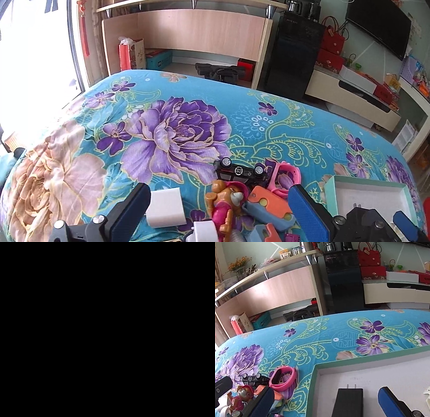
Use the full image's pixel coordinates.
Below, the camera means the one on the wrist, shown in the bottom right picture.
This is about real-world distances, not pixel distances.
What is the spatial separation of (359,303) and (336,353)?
1.080 meters

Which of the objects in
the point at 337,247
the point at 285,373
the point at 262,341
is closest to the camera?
the point at 285,373

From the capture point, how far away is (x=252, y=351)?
1.172ft

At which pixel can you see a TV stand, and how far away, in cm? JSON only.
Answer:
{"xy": [406, 291], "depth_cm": 109.5}

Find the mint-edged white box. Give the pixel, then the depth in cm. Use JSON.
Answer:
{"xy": [406, 375], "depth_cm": 17.2}

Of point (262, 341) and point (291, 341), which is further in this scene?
point (262, 341)

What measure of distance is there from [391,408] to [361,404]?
2.92 inches

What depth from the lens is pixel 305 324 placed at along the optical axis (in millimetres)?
404

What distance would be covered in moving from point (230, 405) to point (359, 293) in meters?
1.275

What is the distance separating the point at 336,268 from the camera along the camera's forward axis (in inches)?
42.19

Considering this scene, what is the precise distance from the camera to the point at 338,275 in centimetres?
111.3

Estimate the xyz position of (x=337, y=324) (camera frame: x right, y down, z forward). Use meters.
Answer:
(0.043, -0.014, 0.358)

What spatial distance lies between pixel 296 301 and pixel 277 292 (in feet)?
0.894

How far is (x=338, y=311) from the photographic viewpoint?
129.9 centimetres

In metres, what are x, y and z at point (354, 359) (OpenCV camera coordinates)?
(0.057, 0.050, 0.204)

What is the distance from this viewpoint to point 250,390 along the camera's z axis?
19.6 cm

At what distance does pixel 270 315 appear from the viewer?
1770 millimetres

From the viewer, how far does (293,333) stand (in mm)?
376

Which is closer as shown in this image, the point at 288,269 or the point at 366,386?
the point at 366,386

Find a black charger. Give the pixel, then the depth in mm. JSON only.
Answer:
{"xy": [348, 407], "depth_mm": 132}
